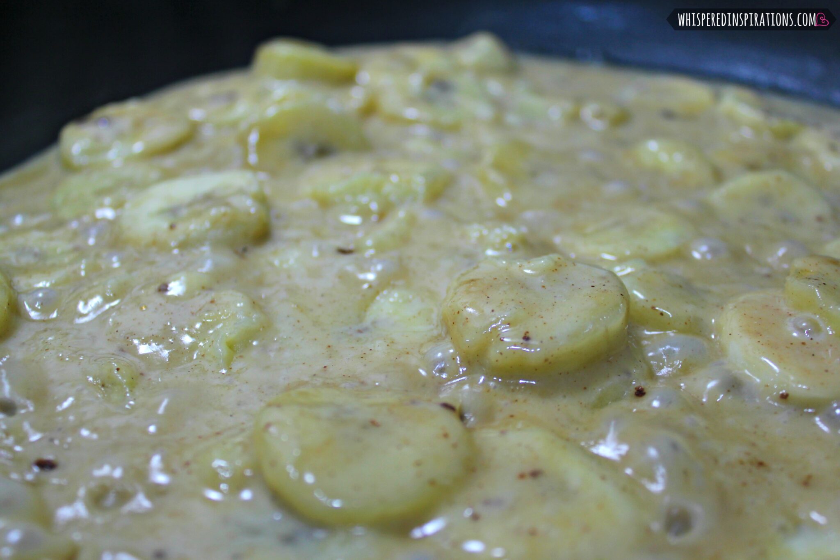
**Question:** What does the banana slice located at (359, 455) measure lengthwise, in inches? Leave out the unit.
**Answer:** 1.1

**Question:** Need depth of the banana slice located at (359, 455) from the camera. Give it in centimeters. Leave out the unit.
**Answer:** 16.3

